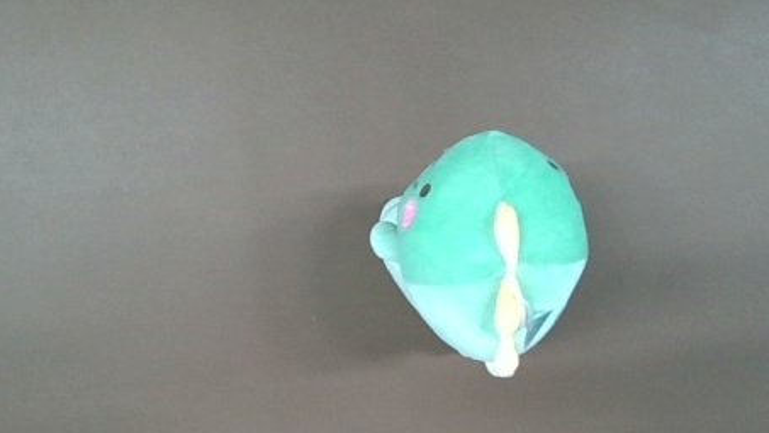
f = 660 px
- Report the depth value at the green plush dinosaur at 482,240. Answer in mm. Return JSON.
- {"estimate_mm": 332}
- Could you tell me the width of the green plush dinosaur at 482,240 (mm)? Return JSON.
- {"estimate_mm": 107}
